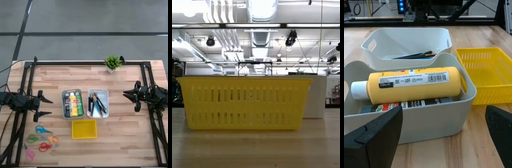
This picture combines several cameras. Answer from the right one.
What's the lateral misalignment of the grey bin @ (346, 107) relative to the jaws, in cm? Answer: 13.8 cm left.
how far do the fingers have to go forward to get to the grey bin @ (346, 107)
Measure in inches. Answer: Approximately 4.0 in.
